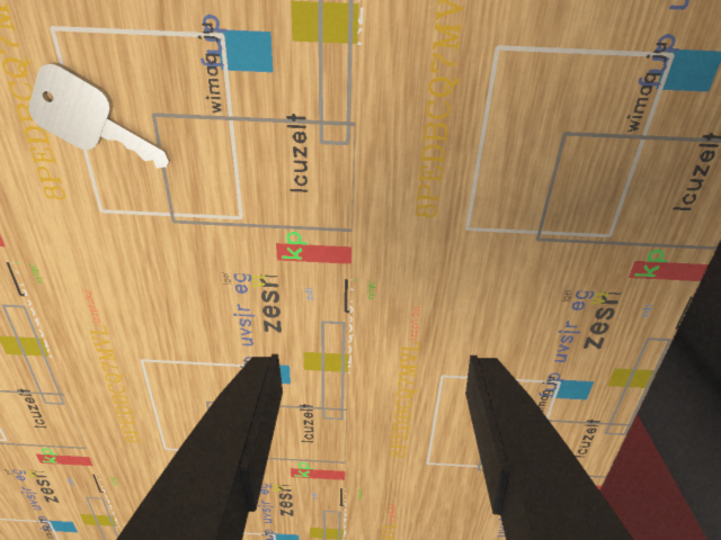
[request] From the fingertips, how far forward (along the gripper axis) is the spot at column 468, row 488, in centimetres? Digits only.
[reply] 8
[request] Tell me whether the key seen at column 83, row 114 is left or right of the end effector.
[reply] left
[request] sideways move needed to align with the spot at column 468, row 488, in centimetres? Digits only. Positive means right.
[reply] +6
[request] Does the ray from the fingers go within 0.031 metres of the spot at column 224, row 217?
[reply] no
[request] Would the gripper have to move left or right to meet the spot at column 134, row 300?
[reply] left
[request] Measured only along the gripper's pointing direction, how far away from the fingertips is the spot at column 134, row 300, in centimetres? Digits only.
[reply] 8
